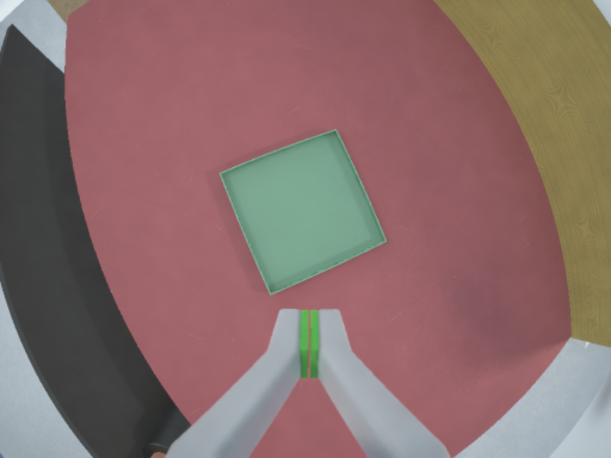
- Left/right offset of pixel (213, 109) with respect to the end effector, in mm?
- 164 mm to the left
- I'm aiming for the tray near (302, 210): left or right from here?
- left
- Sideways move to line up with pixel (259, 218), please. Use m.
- 0.075 m to the left
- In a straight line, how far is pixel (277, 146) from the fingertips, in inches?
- 14.2 in
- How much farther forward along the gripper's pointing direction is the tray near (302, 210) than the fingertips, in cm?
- 31.1 cm
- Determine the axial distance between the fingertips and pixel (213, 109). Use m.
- 0.372 m
